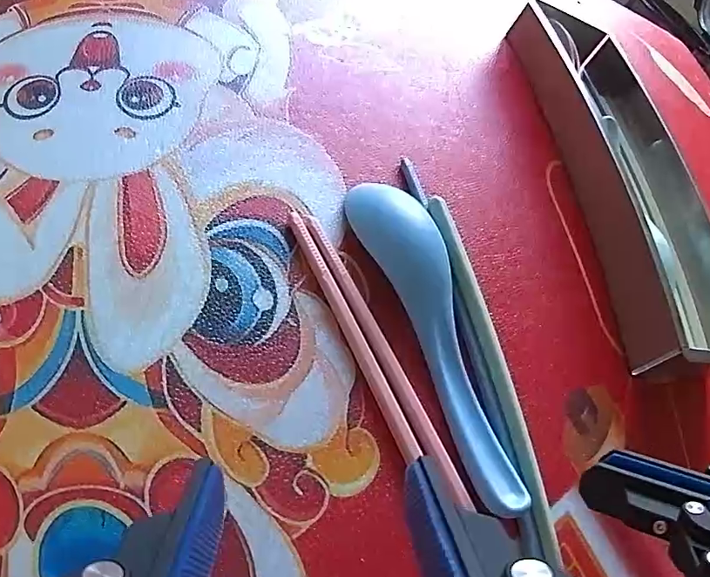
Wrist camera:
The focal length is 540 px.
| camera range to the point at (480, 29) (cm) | 36.6 |
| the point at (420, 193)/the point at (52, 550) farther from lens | point at (420, 193) |
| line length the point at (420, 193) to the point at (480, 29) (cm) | 20.7 |
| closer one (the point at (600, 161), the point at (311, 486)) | point at (311, 486) |
